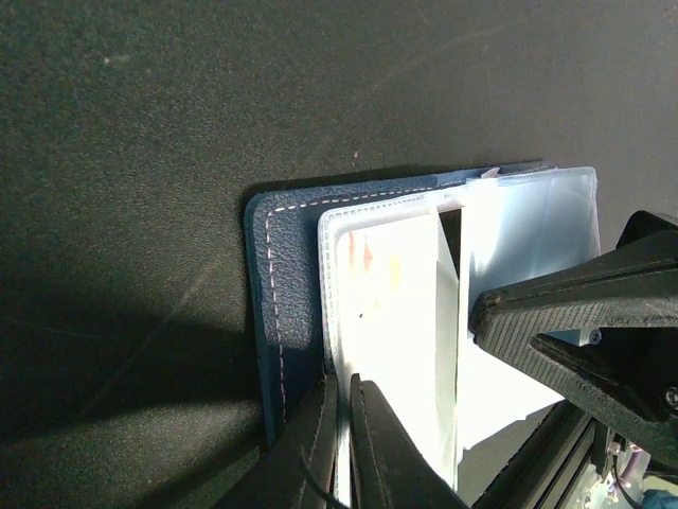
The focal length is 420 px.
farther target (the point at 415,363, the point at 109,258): the point at 415,363
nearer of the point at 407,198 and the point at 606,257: the point at 407,198
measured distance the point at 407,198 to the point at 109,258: 6.6 cm
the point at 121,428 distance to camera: 6.8 cm
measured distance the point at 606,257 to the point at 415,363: 7.6 cm
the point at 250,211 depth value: 7.9 cm
